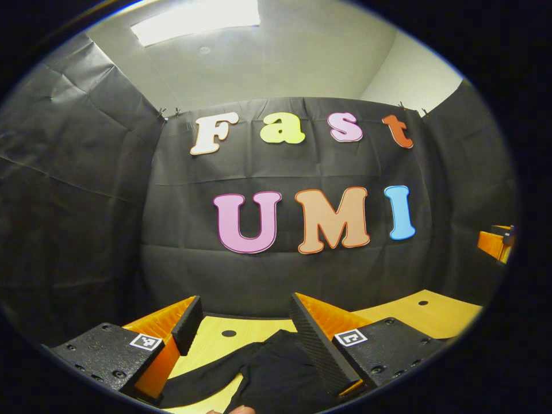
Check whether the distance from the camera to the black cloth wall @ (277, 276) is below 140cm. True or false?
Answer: true
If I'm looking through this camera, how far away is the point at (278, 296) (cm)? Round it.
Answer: 67cm
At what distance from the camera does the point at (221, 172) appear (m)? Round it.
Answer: 0.83m
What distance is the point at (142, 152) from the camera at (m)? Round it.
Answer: 0.76m
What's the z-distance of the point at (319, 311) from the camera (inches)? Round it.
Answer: 4in
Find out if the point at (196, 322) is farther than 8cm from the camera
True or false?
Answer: true
